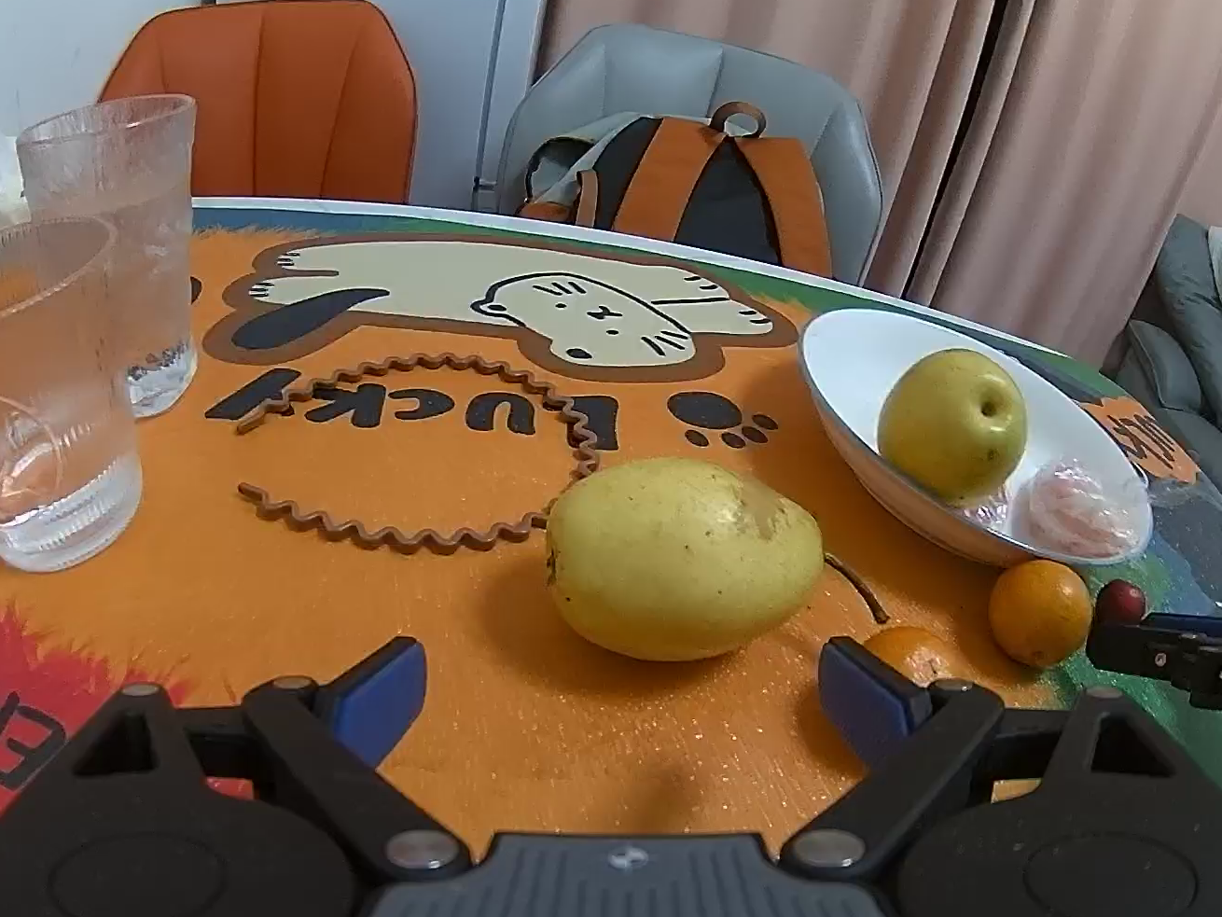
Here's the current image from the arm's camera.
Prompt: If one arm comes in from the left edge of the photo and another from the right, which arm is farther from the white plate @ x=853, y=354, left or right?
Response: left

Prompt: If a reach ended at the big yellow pear @ x=951, y=425 instead of the large yellow pear @ x=671, y=556, which way must the arm go to fix it, left or right?
Response: left

Prompt: If the camera had to dodge the white plate @ x=853, y=354, which way should it dodge, left or right?
Response: left

